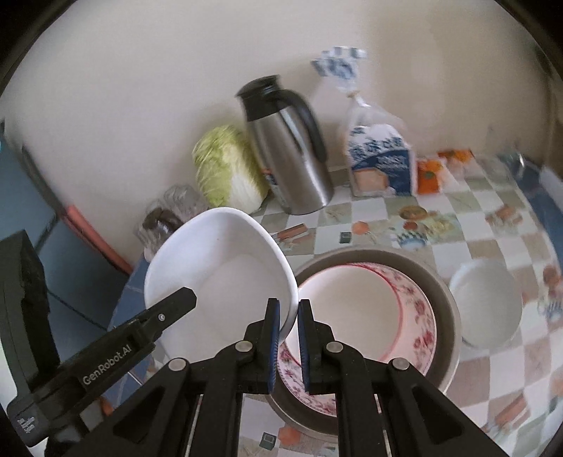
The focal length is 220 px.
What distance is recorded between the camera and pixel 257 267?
0.548ft

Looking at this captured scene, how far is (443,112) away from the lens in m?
0.32

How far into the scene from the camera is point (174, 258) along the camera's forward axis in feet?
0.50

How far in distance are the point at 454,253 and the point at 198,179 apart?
49.7 cm

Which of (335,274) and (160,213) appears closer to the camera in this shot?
(335,274)

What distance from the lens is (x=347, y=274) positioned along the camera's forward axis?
0.680 feet

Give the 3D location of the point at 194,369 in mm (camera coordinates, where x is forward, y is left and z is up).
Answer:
(67, 34, -46)

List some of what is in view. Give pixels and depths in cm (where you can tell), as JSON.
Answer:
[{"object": "dark blue panel", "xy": [24, 197]}, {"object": "basin", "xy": [445, 302], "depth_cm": 18.0}]

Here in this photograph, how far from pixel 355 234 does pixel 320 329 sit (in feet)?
0.96

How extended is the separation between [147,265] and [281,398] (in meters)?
0.58

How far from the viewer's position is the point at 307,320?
97mm

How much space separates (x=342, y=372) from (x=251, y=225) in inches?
4.06

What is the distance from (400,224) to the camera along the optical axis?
1.097 ft

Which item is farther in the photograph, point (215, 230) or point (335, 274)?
point (335, 274)

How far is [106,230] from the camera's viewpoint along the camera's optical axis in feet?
3.38

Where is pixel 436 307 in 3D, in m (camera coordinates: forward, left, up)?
(0.186, -0.163, -0.064)

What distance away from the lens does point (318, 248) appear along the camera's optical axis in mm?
374

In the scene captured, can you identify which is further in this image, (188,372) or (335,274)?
(335,274)
